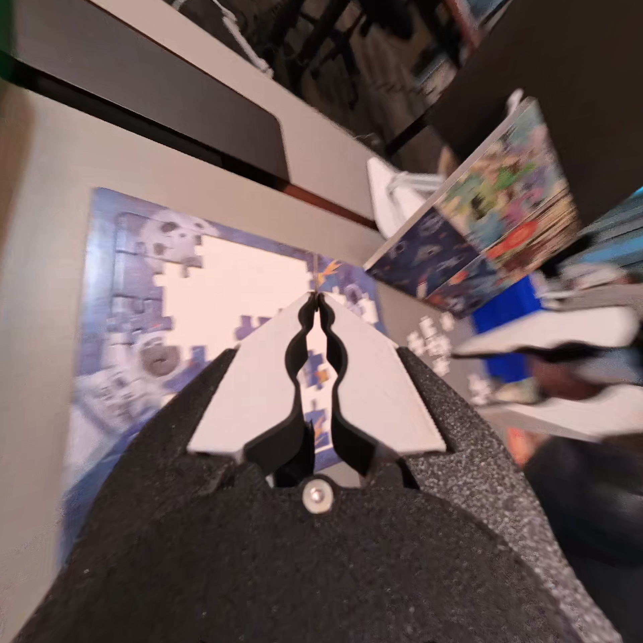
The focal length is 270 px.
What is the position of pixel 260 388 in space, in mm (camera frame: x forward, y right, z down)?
(79, -18, 20)

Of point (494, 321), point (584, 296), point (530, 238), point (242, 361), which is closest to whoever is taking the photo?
point (242, 361)

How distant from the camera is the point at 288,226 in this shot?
0.292 m

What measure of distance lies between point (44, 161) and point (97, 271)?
0.074m

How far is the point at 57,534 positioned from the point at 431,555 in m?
0.176

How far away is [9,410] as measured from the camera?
128 millimetres

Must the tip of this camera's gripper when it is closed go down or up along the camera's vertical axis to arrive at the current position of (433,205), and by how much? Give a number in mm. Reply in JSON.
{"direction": "up", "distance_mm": 117}

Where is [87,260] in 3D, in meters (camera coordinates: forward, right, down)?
(0.166, -0.144, -0.037)

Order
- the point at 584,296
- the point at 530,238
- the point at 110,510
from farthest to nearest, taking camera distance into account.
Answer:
1. the point at 530,238
2. the point at 584,296
3. the point at 110,510

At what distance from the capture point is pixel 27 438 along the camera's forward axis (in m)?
0.129

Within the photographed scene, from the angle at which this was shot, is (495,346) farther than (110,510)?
Yes

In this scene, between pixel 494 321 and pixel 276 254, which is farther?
pixel 494 321

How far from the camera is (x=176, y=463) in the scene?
0.198 ft

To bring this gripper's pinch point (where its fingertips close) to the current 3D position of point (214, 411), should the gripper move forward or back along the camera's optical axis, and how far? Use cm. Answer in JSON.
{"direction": "back", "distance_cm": 8.0}

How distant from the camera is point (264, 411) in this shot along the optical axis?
0.238ft

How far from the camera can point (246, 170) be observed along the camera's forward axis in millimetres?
283

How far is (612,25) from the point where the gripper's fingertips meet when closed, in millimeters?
377

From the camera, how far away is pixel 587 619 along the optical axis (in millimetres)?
41

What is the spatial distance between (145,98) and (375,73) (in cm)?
337.2

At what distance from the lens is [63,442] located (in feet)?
0.449

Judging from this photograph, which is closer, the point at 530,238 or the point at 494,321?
the point at 530,238

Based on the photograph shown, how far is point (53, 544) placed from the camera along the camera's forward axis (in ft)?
0.410

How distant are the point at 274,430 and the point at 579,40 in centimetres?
41.5

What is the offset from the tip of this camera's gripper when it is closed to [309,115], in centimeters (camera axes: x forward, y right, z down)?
(23.3, -1.7, -28.1)

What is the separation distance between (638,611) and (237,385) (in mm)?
438

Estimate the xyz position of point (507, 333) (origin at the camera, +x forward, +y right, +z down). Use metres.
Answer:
(0.176, 0.121, 0.008)

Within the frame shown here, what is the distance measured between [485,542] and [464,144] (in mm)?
359
